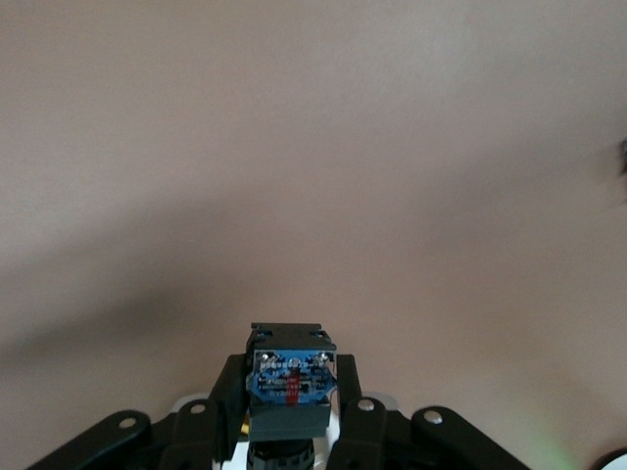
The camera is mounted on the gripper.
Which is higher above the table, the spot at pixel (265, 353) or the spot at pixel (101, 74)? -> the spot at pixel (265, 353)
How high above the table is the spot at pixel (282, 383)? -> roughly 11.8 inches
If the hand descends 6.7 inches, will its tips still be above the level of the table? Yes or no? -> yes
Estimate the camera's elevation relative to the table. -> roughly 16.6 inches
